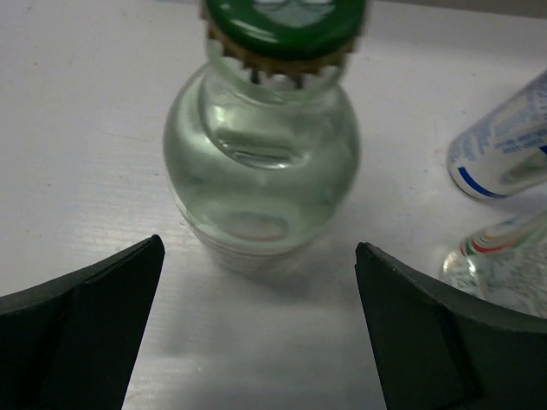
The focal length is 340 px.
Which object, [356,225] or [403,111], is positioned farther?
[403,111]

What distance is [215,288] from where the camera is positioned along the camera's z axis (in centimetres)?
19.8

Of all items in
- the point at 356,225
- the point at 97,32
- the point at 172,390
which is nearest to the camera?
the point at 172,390

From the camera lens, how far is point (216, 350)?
0.618 ft

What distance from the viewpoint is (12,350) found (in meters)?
0.064

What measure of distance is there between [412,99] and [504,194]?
91 mm

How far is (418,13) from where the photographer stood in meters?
0.273

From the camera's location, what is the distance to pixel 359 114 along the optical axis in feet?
0.791

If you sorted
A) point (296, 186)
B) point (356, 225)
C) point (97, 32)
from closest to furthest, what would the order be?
point (296, 186) < point (356, 225) < point (97, 32)

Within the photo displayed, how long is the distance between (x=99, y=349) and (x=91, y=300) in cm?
1.6

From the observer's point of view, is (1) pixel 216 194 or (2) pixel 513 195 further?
(2) pixel 513 195

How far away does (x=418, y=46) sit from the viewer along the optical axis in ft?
0.865

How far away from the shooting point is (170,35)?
0.799ft

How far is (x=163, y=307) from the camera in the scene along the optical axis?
0.629 ft

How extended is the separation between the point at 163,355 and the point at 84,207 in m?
0.099

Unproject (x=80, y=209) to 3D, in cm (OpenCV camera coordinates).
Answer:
(-11.7, 0.3, 20.3)

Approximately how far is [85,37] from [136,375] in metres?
0.225

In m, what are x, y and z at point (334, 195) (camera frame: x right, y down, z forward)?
(0.018, -0.003, 0.103)

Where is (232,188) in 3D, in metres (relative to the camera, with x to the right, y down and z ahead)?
(-0.011, -0.004, 0.088)

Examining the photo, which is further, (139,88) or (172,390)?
(139,88)

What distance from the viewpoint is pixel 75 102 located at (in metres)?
0.222

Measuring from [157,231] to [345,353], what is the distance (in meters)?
0.132
